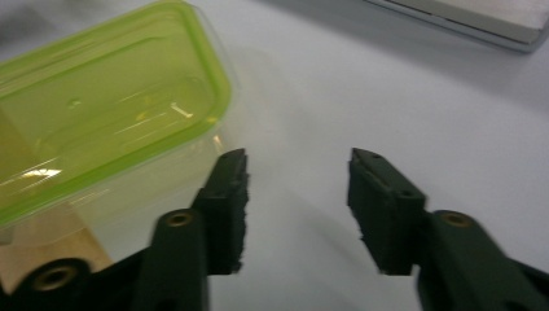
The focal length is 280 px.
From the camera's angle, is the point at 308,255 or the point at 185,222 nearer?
the point at 185,222

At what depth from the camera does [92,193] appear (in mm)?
171

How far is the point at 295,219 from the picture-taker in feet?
0.474

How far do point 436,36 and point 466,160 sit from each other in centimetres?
9.5

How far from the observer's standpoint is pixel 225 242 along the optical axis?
0.242 ft

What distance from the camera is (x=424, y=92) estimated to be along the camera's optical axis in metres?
0.170

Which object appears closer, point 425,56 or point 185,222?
point 185,222

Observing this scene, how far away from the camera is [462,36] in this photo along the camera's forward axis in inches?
7.34

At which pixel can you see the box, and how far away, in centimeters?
(110, 110), 19.6 centimeters

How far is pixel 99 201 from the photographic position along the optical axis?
0.551 feet

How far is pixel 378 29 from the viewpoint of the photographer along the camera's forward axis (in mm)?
203

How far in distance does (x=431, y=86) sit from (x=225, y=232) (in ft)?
0.524

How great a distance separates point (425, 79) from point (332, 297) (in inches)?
5.49

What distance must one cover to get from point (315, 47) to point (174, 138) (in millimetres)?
130

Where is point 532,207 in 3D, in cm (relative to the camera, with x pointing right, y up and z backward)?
(12.0, -2.5, -13.0)

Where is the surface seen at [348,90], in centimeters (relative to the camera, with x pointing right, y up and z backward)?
(4.8, 4.2, -18.0)

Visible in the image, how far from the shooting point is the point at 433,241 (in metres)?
0.064

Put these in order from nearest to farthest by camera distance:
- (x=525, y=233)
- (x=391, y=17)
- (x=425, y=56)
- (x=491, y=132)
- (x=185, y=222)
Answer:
(x=185, y=222) < (x=525, y=233) < (x=491, y=132) < (x=425, y=56) < (x=391, y=17)
